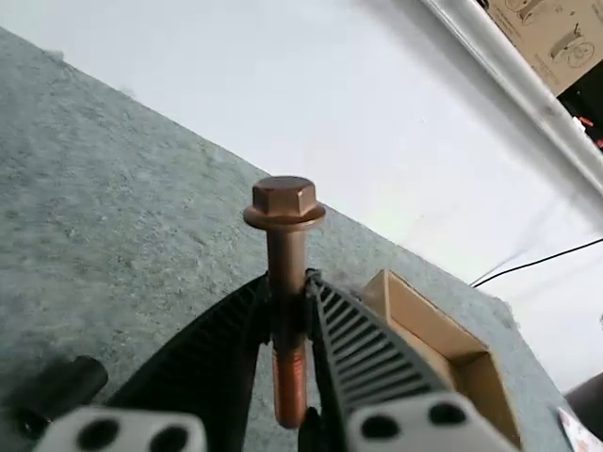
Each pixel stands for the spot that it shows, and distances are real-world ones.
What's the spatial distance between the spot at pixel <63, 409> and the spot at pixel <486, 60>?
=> It comes to 43.6cm.
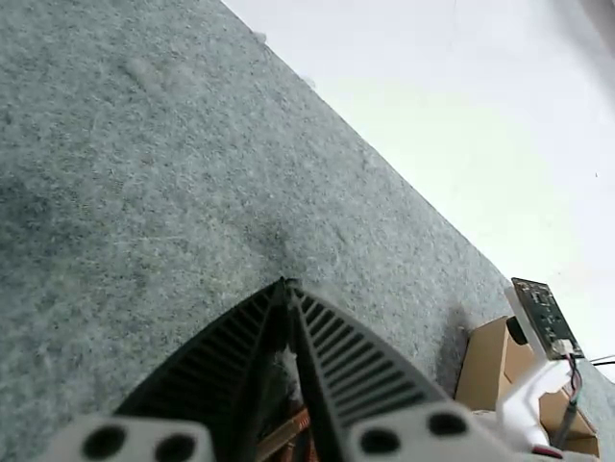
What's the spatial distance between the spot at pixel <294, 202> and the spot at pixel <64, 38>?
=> It comes to 17.1cm.
